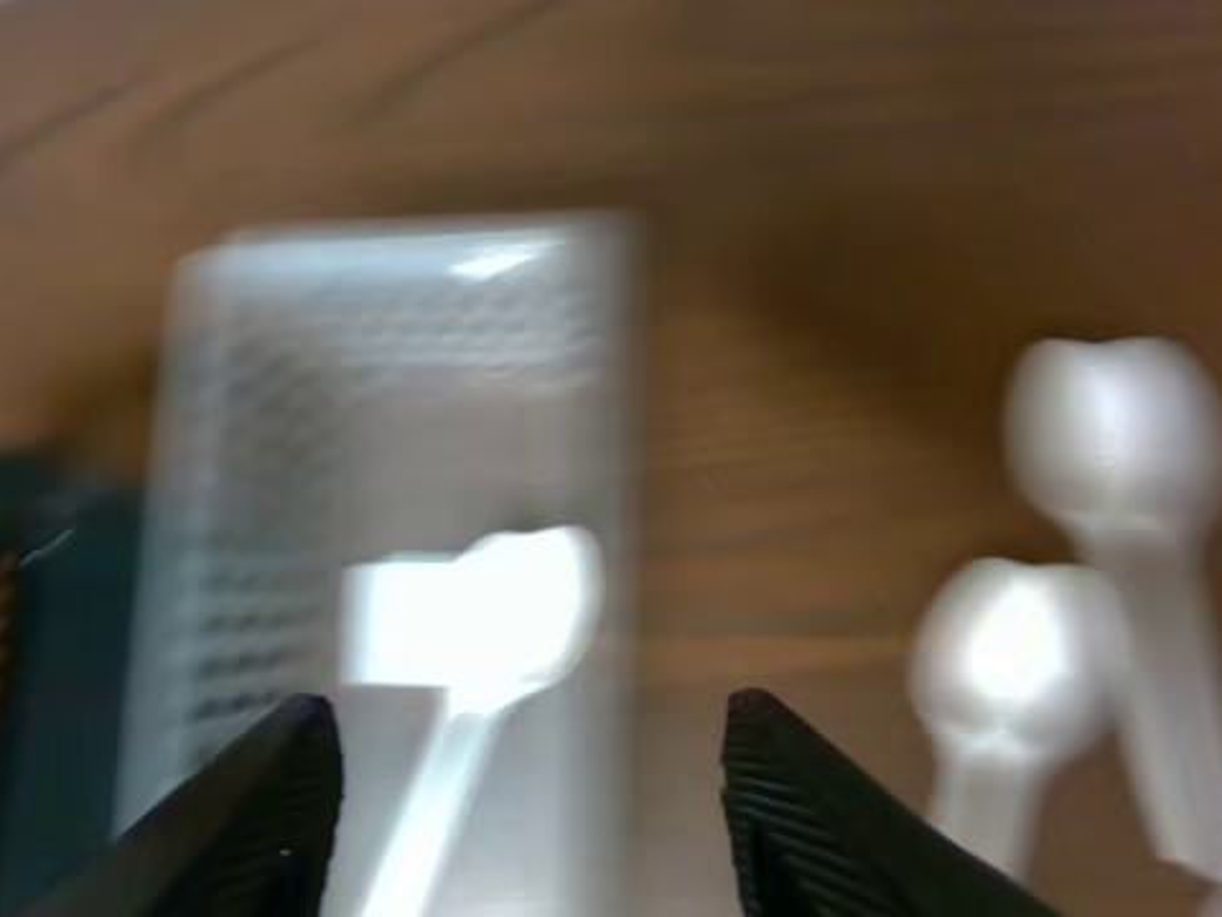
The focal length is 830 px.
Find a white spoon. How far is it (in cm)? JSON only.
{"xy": [1121, 441], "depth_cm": 27.8}
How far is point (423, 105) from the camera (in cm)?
35.1
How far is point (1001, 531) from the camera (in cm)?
28.1
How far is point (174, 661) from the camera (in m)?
0.305
